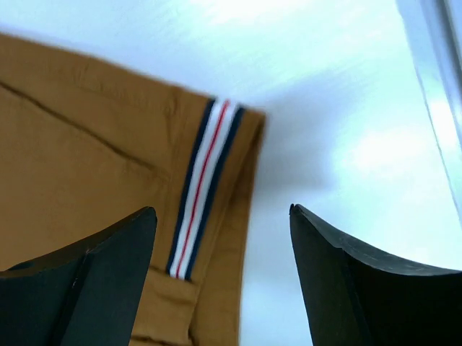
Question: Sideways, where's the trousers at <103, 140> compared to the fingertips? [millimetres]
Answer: 77 mm left

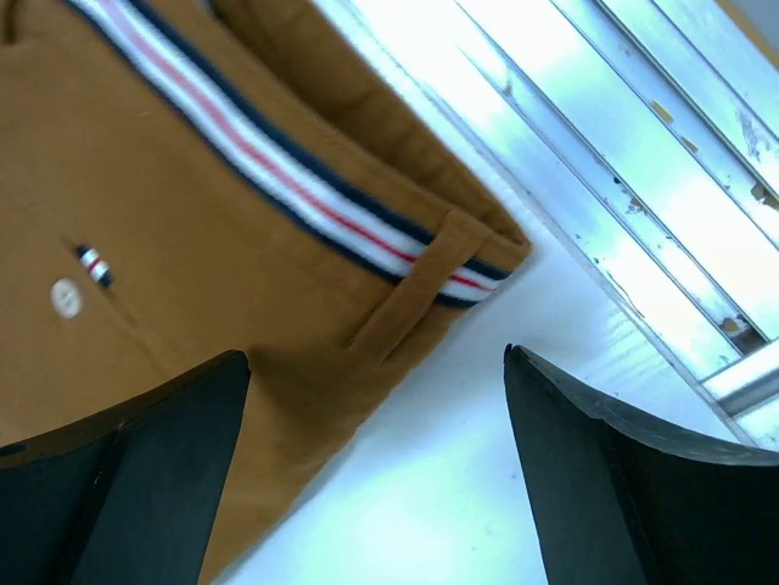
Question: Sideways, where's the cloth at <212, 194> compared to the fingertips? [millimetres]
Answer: 52 mm left

